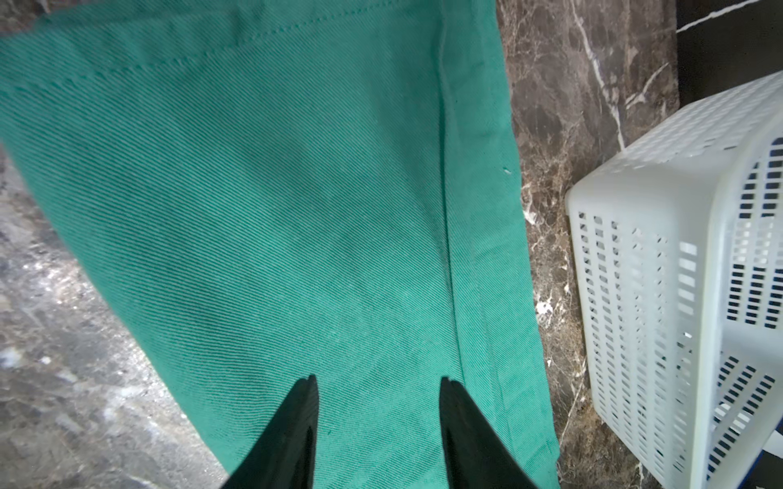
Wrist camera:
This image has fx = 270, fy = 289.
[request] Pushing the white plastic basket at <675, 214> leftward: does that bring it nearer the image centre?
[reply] yes
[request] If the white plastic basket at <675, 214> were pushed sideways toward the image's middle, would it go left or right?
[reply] left
